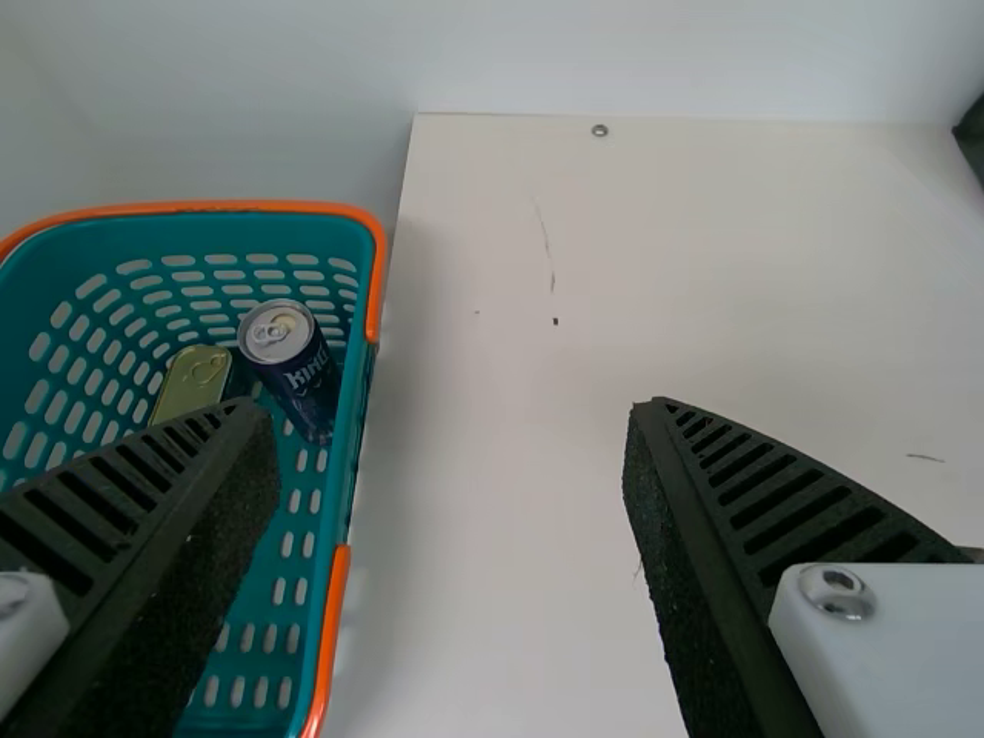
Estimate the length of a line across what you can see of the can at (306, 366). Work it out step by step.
Physical size ≈ 5.1 cm
Edges: (268, 390), (329, 353)
Size in pixels = sqrt((329 - 268)^2 + (390 - 353)^2) = 71 px
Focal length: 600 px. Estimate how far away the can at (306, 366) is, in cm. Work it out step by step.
Distance from the camera = focal length * physical size / size in pixels = 600 * 5.1 / 71 = 43.1 cm
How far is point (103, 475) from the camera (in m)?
0.091
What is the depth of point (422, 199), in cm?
50.3
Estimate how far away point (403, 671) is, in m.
0.331
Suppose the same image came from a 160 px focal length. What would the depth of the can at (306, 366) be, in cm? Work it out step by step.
Distance from the camera = focal length * physical size / size in pixels = 160 * 5.1 / 71 = 11.5 cm
